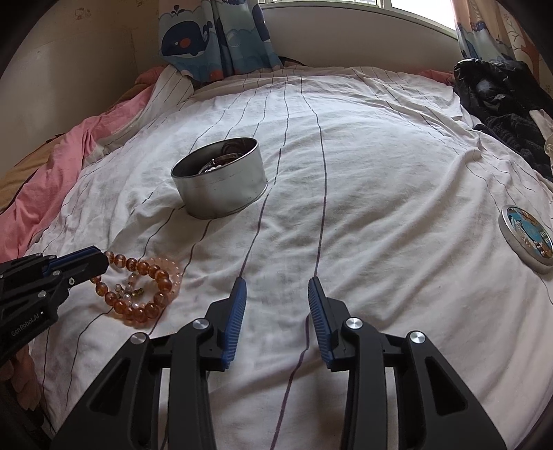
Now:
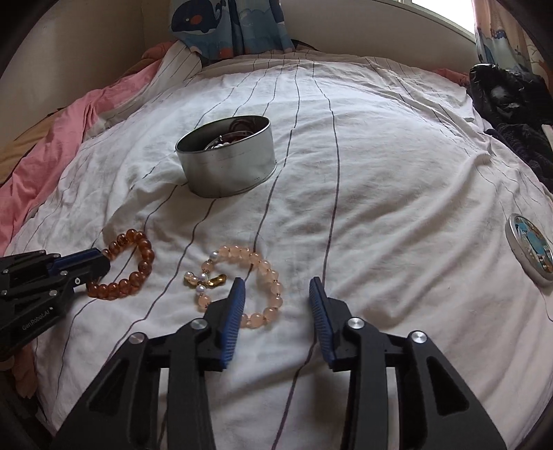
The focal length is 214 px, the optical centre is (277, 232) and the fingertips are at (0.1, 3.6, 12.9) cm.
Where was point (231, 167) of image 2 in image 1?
[224, 188]
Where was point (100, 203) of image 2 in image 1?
[102, 228]
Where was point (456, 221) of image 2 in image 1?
[445, 220]
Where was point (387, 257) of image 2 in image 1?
[375, 262]
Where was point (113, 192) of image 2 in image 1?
[115, 217]
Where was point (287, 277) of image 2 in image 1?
[280, 288]
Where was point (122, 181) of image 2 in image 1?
[123, 206]
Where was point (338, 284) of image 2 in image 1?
[328, 291]
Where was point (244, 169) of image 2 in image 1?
[236, 190]
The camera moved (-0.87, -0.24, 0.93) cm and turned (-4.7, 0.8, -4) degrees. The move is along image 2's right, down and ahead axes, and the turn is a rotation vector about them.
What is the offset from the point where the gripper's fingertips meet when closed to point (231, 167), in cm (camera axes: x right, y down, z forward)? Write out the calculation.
Match in image 1: (224, 188)
Lens distortion: small
Corrected for the turn = (224, 188) rotated by (4.7, -0.8, 4) degrees = (224, 165)
Disparity in x = 224 - 231 = -7 px, too small to triangulate
Depth by eye ~ 17.3 cm
Right of the camera ~ -3.9 cm
Down from the camera ~ -5.6 cm
From the fingertips = (right, down, depth) - fingertips = (-3.9, -5.6, 17.3) - (0.1, 3.6, 12.9) = (-4.0, -9.2, 4.4) cm
If I closed now, would that point be between the fingertips? no
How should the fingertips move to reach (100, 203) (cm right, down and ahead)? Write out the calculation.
Match in image 1: (102, 228)
Lens distortion: too large to triangulate
Depth by eye ~ 18.6 cm
Right of the camera ~ -21.0 cm
Down from the camera ~ -3.5 cm
From the fingertips = (right, down, depth) - fingertips = (-21.0, -3.5, 18.6) - (0.1, 3.6, 12.9) = (-21.1, -7.1, 5.7) cm
If I closed now, would that point be between the fingertips? no
